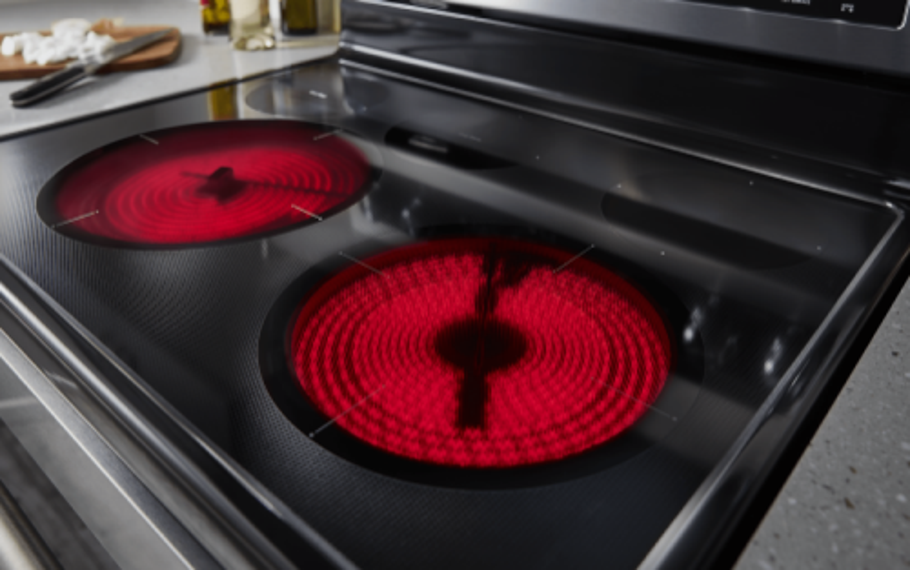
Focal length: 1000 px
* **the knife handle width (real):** 0.8 inches
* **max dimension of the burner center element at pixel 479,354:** 10.3 inches
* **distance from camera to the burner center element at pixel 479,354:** 27.3 inches
